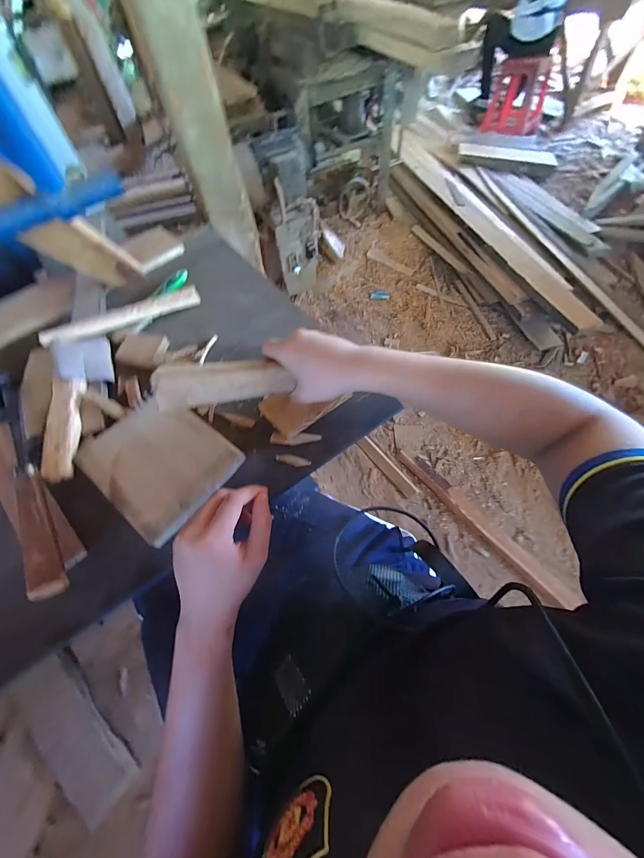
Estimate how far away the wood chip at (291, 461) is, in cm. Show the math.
Edge pixels: (275, 456), (310, 465)
Real size ≈ 4.9 cm
Size in the image = √((310 - 275)² + (465 - 456)²) = 36 px
Focal length ≈ 330 px
Depth = focal length × real size / size in the image = 330 × 4.9 / 36 = 44.9 cm
